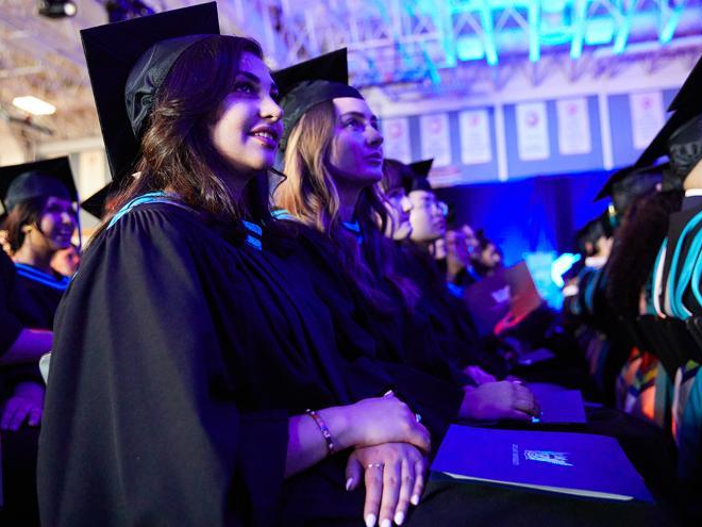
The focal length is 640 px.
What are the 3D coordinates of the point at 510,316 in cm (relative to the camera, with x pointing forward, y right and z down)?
(451, 112, 37)

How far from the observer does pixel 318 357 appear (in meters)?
1.49

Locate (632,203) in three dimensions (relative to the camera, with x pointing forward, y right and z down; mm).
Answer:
(3741, 1642, -348)

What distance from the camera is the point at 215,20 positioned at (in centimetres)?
176

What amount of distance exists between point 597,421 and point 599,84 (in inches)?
429

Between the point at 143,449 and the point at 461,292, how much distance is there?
14.3ft

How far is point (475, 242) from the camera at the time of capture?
880 centimetres

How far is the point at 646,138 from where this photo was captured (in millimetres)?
11177

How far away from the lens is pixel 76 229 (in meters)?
4.26

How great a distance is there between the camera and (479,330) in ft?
14.3

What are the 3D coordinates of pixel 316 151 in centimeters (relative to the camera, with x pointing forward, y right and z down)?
(235, -13, -41)

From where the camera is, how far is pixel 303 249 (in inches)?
79.1

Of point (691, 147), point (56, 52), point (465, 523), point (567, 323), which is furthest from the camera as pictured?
point (56, 52)

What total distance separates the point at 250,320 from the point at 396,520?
1.57 ft

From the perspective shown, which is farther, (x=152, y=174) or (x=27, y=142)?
(x=27, y=142)

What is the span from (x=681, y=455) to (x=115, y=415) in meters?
2.14

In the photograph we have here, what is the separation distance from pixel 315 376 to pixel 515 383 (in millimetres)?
833

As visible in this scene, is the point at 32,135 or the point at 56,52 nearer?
the point at 56,52

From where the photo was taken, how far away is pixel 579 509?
1065 millimetres

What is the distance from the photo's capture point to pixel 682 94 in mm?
2612

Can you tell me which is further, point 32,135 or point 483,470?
point 32,135

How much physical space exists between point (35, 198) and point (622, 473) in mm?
3747

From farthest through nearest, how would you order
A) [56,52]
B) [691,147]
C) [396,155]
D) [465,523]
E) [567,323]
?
1. [396,155]
2. [56,52]
3. [567,323]
4. [691,147]
5. [465,523]
